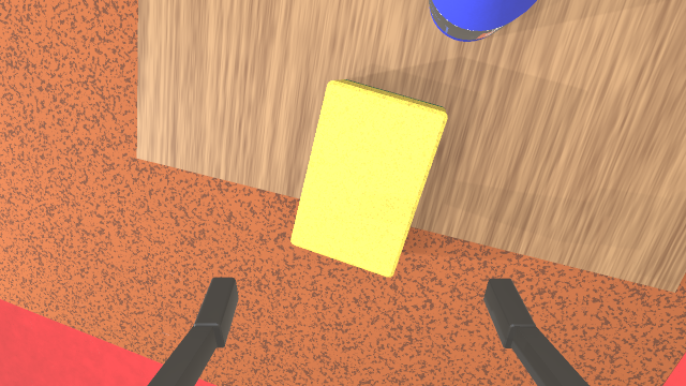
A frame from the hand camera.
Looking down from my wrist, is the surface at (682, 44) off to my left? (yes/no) No
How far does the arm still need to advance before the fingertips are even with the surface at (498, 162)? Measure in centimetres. Approx. 9.9 cm
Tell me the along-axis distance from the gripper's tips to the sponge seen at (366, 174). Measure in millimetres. Approx. 80 mm
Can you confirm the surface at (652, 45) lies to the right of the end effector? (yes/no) Yes
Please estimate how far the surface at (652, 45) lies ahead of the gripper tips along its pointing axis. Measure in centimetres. Approx. 10.0 cm
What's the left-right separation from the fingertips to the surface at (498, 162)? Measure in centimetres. Right by 9.0 cm
